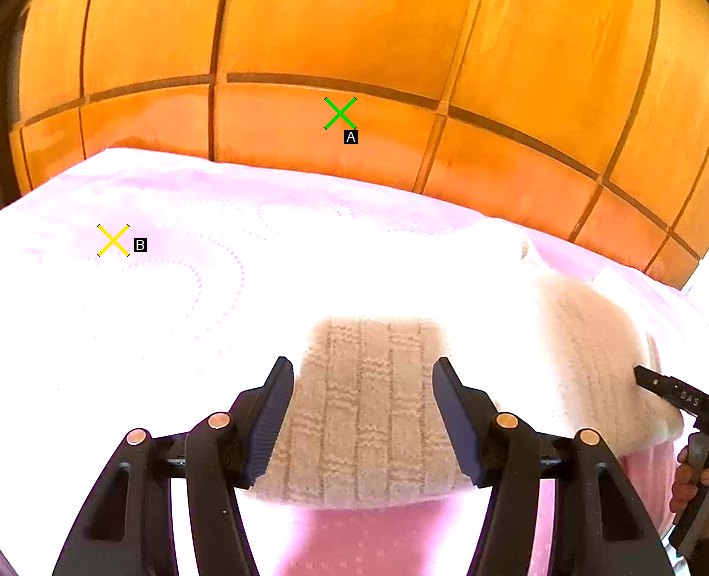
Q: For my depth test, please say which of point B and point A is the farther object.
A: Point A
